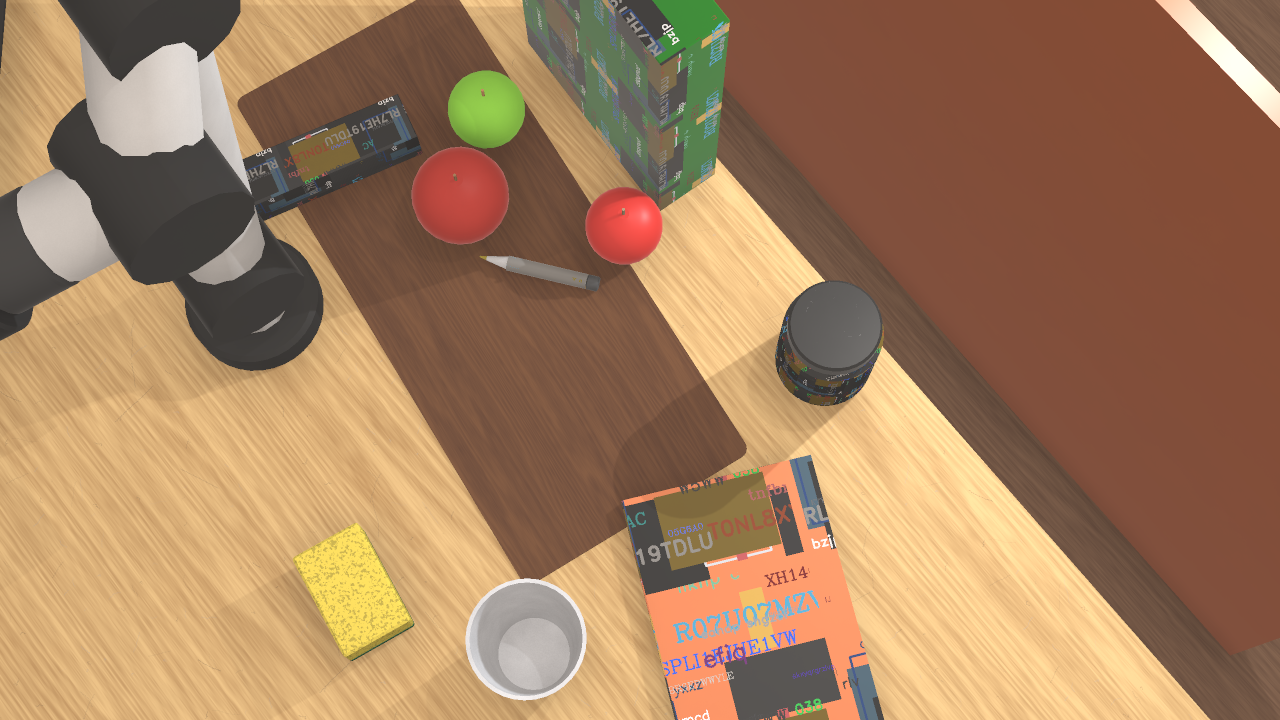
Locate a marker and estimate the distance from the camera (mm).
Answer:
[546, 272], 1513 mm

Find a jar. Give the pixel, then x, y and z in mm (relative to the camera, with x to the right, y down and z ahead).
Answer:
(829,343), at (145, -13, 1401)

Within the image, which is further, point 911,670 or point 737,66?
point 737,66

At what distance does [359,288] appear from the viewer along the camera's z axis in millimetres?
1523

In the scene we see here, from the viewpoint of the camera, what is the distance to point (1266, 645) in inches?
89.24

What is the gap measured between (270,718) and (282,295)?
1.085 feet

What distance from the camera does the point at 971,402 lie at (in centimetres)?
234.9

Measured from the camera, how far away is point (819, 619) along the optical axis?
1.44 metres

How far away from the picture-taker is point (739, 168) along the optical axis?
243.5cm

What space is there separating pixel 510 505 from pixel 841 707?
30.6 centimetres

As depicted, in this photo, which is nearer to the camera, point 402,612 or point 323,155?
point 402,612

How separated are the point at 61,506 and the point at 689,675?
0.52 meters

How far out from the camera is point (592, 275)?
1515 mm

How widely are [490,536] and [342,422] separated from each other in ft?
0.51

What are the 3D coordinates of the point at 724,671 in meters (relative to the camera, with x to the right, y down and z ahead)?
(0.066, 0.243, 1.429)

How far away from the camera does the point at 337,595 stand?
1422 mm

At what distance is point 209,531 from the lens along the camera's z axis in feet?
4.83

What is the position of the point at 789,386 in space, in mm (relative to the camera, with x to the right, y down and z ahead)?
(121, 21, 1482)
